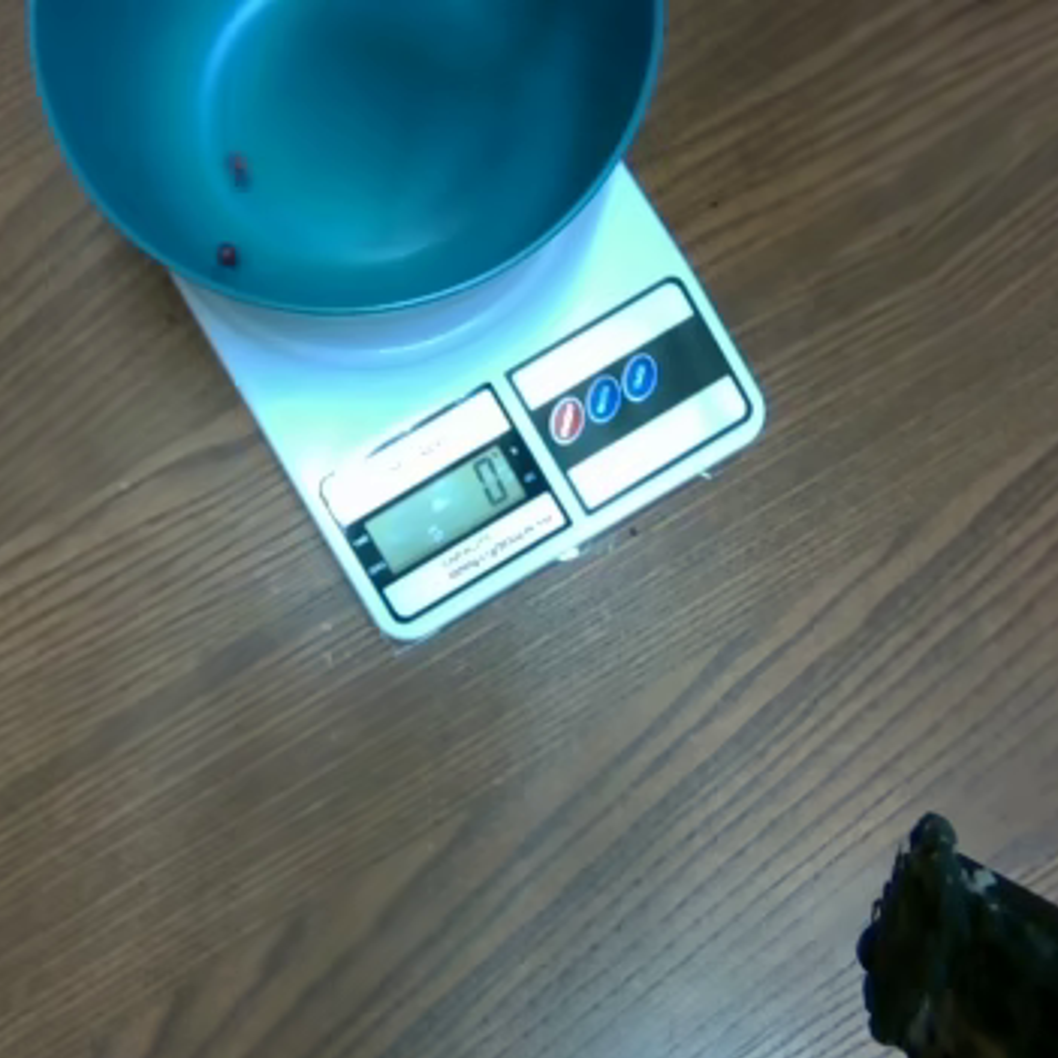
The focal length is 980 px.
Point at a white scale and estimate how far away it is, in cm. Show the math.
Location: (483, 420)
Edges: (288, 471), (677, 246)
Apparent size = sqrt((677 - 288)**2 + (471 - 246)**2) = 449 px
Actual size ~ 15.3 cm
Depth = focal length * actual size / apparent size = 980 * 15.3 / 449 = 33.4 cm
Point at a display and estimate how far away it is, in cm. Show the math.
Location: (477, 492)
Edges: (381, 549), (510, 471)
Apparent size = sqrt((510 - 381)**2 + (549 - 471)**2) = 151 px
Actual size ~ 5.1 cm
Depth = focal length * actual size / apparent size = 980 * 5.1 / 151 = 33.1 cm
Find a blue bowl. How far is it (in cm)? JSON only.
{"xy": [339, 149], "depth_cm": 32.9}
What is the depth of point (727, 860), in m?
0.339
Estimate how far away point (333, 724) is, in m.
0.343
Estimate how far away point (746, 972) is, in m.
0.336
